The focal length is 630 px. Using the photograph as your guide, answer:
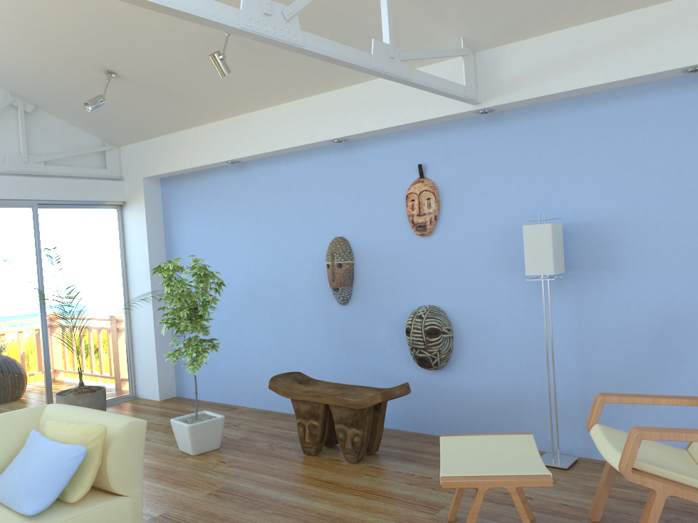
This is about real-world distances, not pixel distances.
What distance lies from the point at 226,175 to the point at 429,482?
10.9ft

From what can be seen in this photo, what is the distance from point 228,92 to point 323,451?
9.20 feet

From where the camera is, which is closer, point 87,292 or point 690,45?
point 690,45

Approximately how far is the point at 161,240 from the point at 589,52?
4.37 meters

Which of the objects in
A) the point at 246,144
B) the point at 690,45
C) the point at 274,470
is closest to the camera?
the point at 690,45

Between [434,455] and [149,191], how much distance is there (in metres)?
3.84

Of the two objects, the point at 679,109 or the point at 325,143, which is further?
the point at 325,143

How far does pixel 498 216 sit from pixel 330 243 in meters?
1.40

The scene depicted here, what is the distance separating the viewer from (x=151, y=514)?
3.46 meters

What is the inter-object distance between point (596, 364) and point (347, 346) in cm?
191

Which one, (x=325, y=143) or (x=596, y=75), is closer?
(x=596, y=75)

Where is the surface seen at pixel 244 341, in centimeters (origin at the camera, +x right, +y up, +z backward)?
(-94, -72, -571)

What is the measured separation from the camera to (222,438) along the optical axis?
15.8 feet

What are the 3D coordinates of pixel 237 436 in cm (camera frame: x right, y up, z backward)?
(-85, -134, -484)

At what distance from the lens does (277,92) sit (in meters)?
4.83

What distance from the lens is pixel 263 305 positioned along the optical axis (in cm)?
553

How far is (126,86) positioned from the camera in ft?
16.8

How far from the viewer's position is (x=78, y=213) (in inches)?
240

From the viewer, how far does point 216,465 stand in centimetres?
422

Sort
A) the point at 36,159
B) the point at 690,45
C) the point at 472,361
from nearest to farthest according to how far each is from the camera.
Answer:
the point at 690,45 → the point at 472,361 → the point at 36,159

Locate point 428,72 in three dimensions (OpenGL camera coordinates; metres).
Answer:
(0.52, 1.25, -4.16)

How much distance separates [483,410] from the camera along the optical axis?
4.28 meters

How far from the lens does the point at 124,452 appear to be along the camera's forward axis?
290cm
